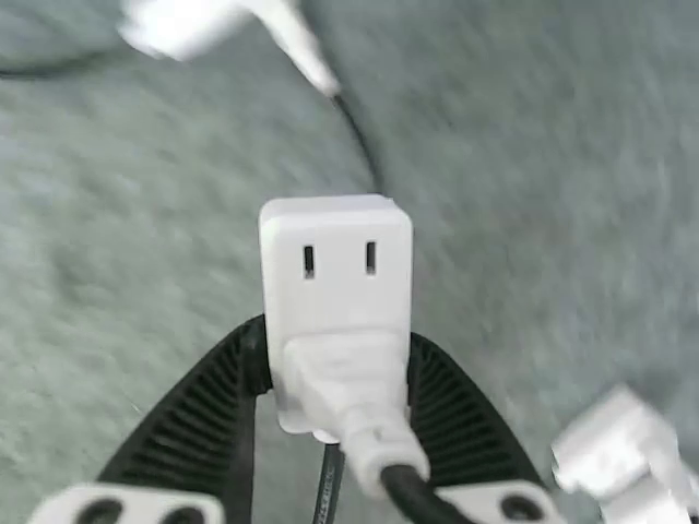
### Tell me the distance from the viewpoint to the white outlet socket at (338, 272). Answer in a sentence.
The camera is 0.110 meters from the white outlet socket at (338, 272).

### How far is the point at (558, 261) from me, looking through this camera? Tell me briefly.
About 0.220 meters from the camera.

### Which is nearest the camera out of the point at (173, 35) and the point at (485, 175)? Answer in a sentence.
The point at (173, 35) is in front.

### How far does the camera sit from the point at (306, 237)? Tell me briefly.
0.107 meters.

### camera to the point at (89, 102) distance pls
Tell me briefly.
Looks like 0.196 meters.

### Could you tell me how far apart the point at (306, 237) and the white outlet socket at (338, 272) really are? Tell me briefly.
Approximately 0.011 meters.

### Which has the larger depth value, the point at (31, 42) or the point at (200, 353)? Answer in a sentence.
The farther one is the point at (200, 353).

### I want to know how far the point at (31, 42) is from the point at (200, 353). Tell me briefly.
roughly 0.144 meters

